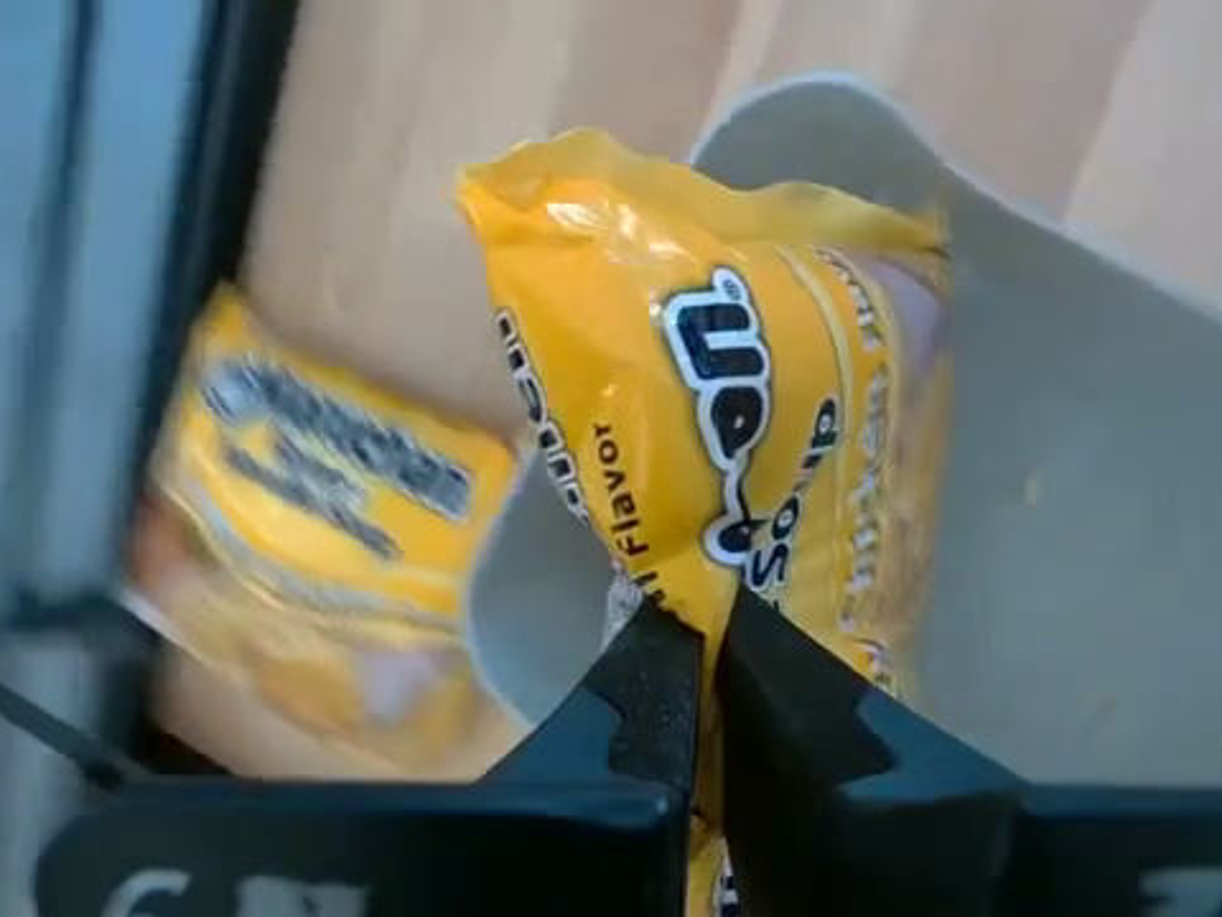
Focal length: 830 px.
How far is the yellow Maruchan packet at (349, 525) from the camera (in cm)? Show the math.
Real size ≈ 10.3 cm
Opposite edges: (256, 690), (416, 408)
Size in the image = √((416 − 256)² + (690 − 408)²) = 324 px
Distance from the camera = focal length × real size / size in the image = 830 × 10.3 / 324 = 26.4 cm
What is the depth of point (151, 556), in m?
0.270
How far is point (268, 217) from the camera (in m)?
0.277
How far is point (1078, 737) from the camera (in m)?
0.210
